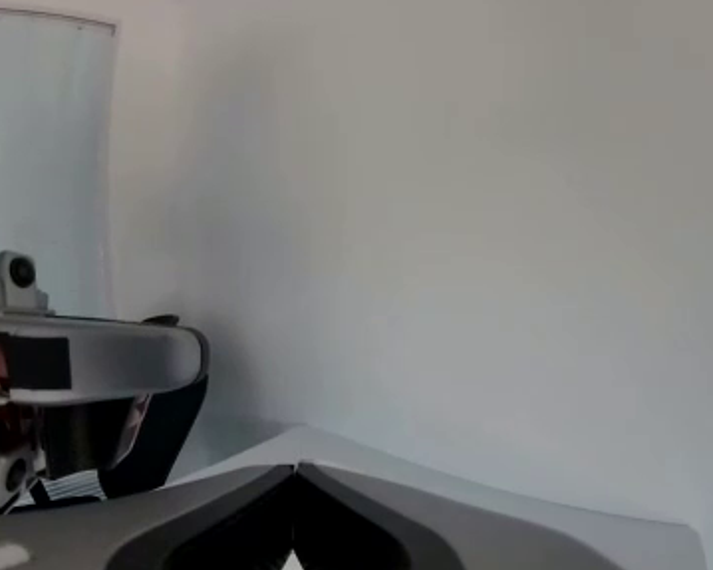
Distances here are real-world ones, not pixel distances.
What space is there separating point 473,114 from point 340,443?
636 mm

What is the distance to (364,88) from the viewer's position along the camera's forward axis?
1.686 ft

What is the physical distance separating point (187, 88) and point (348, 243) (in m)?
0.95

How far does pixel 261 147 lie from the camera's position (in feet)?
2.30

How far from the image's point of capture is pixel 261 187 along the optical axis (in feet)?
2.33

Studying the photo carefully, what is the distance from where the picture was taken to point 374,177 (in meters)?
0.53

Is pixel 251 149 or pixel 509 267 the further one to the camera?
pixel 251 149

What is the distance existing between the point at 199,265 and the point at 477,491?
37.59 inches

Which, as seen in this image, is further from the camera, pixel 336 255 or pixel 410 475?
pixel 336 255

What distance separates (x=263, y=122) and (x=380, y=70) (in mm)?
343

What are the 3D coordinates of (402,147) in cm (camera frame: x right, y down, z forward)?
(8.0, -22.6, 48.8)

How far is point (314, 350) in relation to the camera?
0.63m

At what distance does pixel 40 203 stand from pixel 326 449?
1.16 meters

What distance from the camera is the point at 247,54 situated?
719 mm

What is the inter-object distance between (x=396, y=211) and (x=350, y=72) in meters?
0.29

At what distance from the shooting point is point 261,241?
2.367ft

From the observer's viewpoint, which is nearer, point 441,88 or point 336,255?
point 441,88

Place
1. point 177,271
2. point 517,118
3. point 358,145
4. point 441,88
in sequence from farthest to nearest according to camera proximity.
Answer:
point 177,271
point 358,145
point 441,88
point 517,118

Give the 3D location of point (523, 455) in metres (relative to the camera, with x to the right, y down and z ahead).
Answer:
(0.264, 0.248, 0.398)

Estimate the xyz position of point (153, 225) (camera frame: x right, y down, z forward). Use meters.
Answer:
(-0.762, -0.249, 0.978)

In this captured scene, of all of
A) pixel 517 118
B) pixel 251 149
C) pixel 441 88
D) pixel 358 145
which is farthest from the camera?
pixel 251 149

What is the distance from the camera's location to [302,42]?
59.0cm

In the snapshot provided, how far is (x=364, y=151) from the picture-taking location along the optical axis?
530mm
